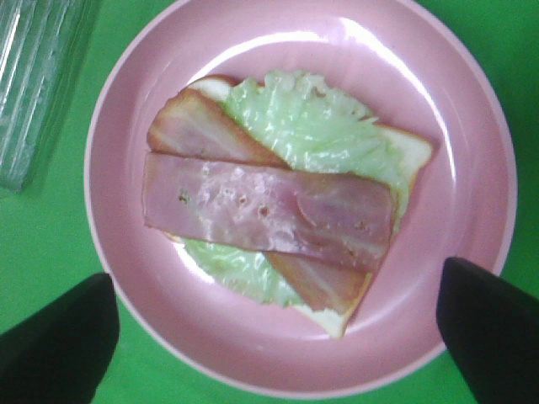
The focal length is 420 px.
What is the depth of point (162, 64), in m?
0.226
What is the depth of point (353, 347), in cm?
21.9
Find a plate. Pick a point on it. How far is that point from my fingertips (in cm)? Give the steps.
Where the fingertips would meet: at (270, 296), depth ≈ 12.0 cm
Plate: at (384, 50), depth ≈ 20.9 cm
Forward = object depth - fingertip depth = 20.9 - 12.0 = 8.9 cm
Right of the fingertips ≈ 5.6 cm
Down from the fingertips ≈ -9.8 cm
Total distance = √(forward² + right² + down²) = √(8.9² + 5.6² + (-9.8)²) = 14.4 cm
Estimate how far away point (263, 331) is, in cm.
23.4
